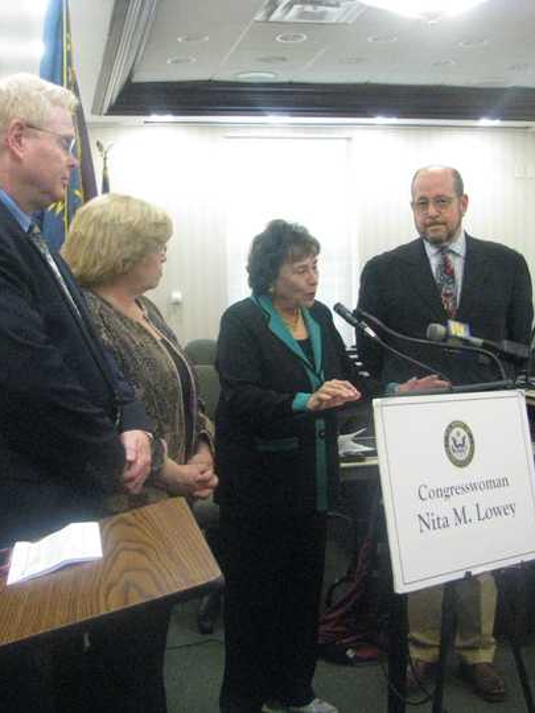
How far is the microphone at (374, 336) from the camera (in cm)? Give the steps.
Edge pixels: (336, 303), (444, 383)
Actual size across the line of sight ≈ 31.3 cm
Size in the image = √((444 - 336)² + (383 - 303)²) = 134 px
Focal length ≈ 750 px
Depth = focal length · actual size / size in the image = 750 · 31.3 / 134 = 175.2 cm
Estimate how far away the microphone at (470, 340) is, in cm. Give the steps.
Edge pixels: (427, 327), (530, 350)
Actual size across the line of sight ≈ 22.2 cm
Size in the image = √((530 - 427)² + (350 - 327)²) = 106 px
Depth = focal length · actual size / size in the image = 750 · 22.2 / 106 = 157.1 cm
